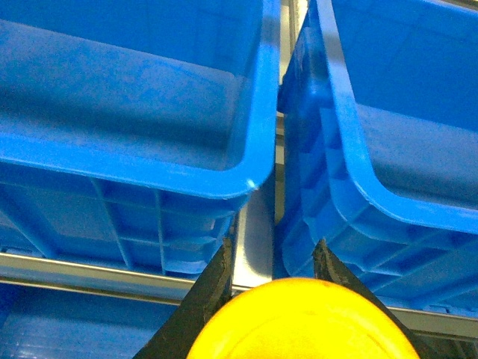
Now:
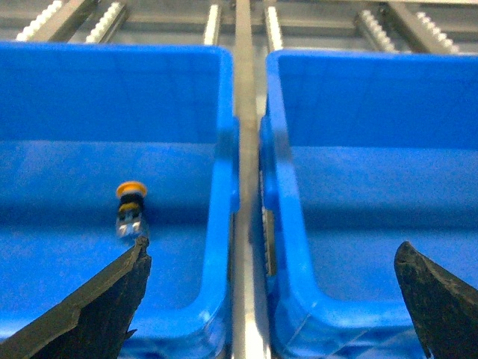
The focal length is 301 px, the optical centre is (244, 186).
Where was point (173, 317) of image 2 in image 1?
[211, 176]
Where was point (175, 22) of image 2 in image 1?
out of view
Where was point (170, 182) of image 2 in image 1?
[177, 100]
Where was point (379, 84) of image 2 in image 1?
[421, 36]
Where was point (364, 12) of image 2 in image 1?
out of view
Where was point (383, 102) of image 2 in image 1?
[417, 58]
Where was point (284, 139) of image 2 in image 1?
[335, 42]
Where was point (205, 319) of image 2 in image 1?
[250, 186]
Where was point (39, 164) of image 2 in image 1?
[26, 50]
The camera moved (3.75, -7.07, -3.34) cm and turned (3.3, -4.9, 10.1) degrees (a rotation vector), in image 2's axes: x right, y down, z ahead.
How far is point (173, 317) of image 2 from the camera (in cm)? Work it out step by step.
In image 1: (211, 176)
Lens distortion: small
Without the rotation = (211, 176) rotated by (-3.3, 4.9, -10.1) degrees = (237, 197)
Parallax in y = 197 - 317 = -120 px
Pixels from centre = 197 - 186 = 11 px
Depth = (focal length × move down - pixels from centre × move ahead) / parallax = (301 × (-7.07) - 11 × (-3.34)) / (-120) = (-2128.07 - (-36.74)) / (-120) = -2091.33 / (-120) = 17.4 cm
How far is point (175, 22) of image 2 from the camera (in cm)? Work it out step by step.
In image 1: out of view, so can't triangulate
Estimated depth ≈ 92.8 cm
